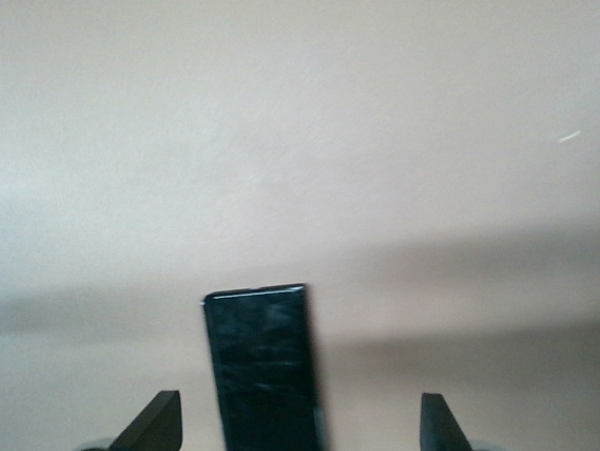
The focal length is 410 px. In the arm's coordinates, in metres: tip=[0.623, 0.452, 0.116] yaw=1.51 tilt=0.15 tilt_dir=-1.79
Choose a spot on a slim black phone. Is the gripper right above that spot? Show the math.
Slim black phone: pixel (257, 326)
Going straight down, the gripper lands at: (338, 328)
Offset right in the picture ≈ -0.054 m
Offset up in the picture ≈ 0.001 m
Picture right, in the arm's axes = (cos(yaw), sin(yaw)) = (cos(1.51), sin(1.51)) = (0.061, 0.998)
Picture up, in the arm's axes = (-sin(yaw), cos(yaw)) = (-0.998, 0.061)
Move = offset right × picture right + offset up × picture up = -0.054 × (0.061, 0.998) + 0.001 × (-0.998, 0.061) = (-0.004, -0.054) m
Goal = tip + move = (0.623, 0.452) + (-0.004, -0.054) = (0.619, 0.398) m
Distance to move = √((-0.004)² + (-0.054)²) = 0.054 m
Lined up (within 0.02 m)? 0.054 ≥ 0.02, so no
